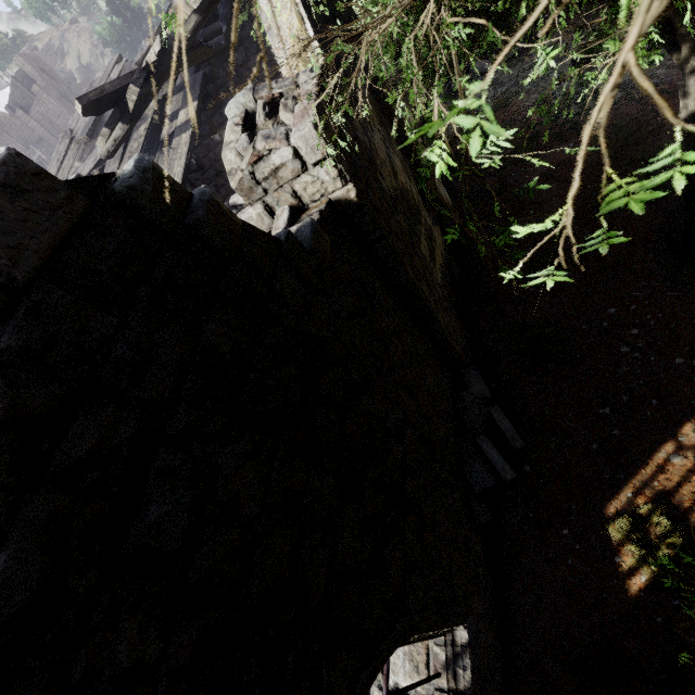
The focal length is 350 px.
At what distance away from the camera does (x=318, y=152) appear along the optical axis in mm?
3678

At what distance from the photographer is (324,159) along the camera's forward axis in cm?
374

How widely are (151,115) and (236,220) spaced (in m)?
9.82

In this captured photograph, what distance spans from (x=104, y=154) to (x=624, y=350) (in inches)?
477

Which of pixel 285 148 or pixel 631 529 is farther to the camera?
pixel 631 529

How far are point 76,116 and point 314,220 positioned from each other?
13.3 metres

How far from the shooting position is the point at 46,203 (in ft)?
5.32

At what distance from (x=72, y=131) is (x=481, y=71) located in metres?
17.1

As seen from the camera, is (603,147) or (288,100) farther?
(288,100)

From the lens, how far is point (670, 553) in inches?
195

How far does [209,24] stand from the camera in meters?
10.6

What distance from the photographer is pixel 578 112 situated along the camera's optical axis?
11.0 metres

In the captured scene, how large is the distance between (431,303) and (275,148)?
344cm

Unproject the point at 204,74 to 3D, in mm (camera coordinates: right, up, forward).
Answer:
(-3670, 7018, 8930)

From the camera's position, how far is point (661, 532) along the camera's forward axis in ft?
16.4

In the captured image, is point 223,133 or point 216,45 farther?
point 223,133

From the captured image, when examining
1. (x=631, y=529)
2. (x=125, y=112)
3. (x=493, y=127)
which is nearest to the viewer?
(x=493, y=127)

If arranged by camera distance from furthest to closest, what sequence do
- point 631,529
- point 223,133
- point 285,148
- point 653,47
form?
point 223,133 → point 631,529 → point 285,148 → point 653,47

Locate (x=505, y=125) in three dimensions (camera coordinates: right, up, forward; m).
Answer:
(5.96, 8.37, 13.10)

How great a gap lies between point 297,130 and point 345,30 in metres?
4.29

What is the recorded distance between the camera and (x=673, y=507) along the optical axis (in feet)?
17.0

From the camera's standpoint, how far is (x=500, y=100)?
14.0m

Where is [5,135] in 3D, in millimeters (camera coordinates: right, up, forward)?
(-56327, 35014, 57312)
